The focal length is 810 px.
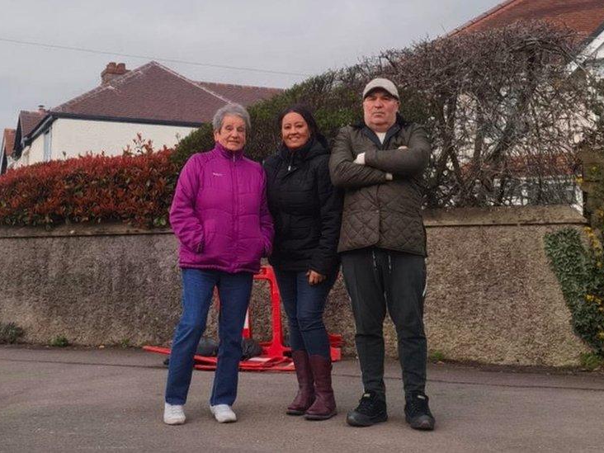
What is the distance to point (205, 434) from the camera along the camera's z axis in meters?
4.34

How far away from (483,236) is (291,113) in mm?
2941

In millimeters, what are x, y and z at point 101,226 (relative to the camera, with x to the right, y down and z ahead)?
(-2262, 0, 9158)

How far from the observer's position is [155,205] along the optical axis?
28.7ft

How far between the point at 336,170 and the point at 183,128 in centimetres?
3008

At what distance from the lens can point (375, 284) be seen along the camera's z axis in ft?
15.0

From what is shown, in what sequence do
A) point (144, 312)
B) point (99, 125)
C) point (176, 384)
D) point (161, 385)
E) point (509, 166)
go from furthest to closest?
point (99, 125), point (144, 312), point (509, 166), point (161, 385), point (176, 384)

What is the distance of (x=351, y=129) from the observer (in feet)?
15.6

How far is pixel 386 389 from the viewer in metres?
5.75

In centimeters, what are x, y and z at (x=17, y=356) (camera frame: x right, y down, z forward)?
(-287, 132, 819)

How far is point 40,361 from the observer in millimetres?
7658

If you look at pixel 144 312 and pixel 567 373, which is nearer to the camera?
pixel 567 373

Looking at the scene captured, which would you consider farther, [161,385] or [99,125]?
[99,125]

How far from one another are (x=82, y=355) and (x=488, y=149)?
4520mm

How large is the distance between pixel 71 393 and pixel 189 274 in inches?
65.2

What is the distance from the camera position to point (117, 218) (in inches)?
358

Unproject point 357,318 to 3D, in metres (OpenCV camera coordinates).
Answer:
(0.32, 0.53, 4.63)

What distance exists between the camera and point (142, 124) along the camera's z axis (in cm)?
3305

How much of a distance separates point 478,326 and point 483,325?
5 cm

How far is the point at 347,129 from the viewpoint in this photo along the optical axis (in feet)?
15.6

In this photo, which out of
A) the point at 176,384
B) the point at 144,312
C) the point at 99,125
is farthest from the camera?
the point at 99,125

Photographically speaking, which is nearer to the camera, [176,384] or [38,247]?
[176,384]

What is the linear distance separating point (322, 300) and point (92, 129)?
2931 cm
